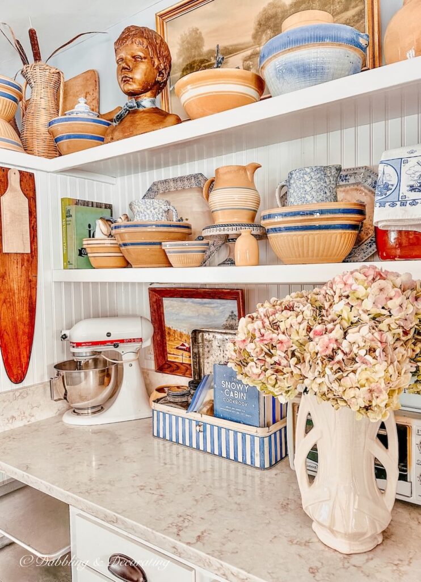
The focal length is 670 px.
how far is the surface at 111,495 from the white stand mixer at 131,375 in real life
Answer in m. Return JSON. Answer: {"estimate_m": 0.6}
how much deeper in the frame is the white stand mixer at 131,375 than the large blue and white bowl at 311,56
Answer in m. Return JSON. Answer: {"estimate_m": 0.6}
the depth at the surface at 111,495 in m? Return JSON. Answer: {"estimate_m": 1.6}
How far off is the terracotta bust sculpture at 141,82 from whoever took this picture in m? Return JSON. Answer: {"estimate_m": 1.9}
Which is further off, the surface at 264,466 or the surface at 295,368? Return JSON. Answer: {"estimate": "surface at 264,466"}
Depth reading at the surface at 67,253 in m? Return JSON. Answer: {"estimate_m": 2.1}
